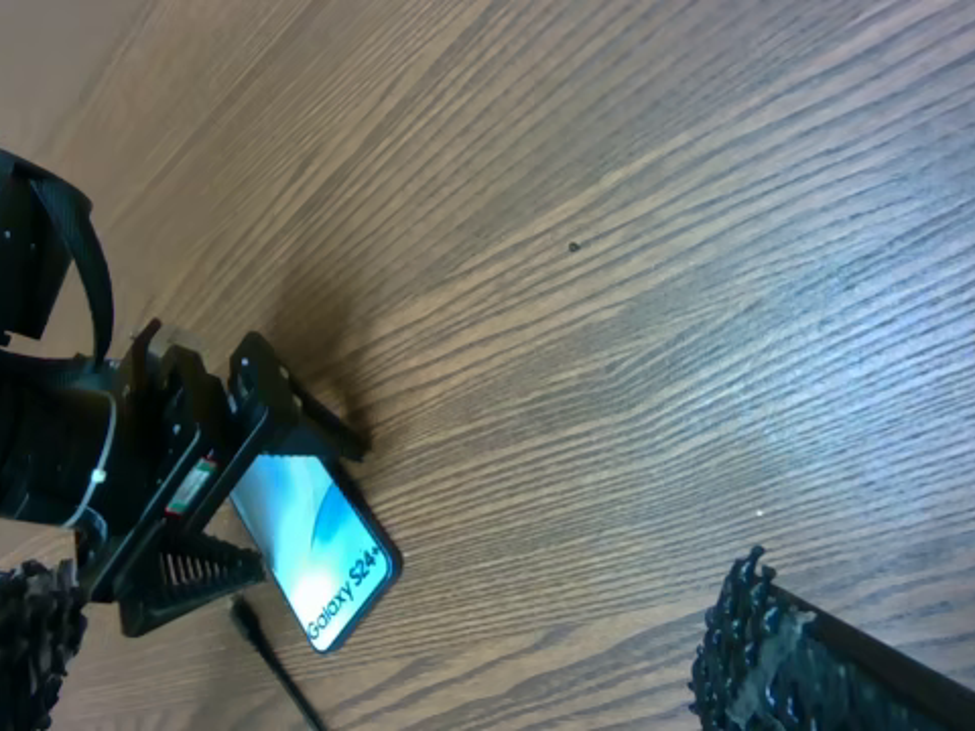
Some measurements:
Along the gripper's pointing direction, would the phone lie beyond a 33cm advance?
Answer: No.
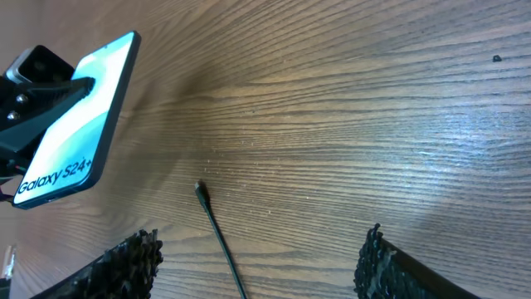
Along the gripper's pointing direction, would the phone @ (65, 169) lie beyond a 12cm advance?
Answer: No.
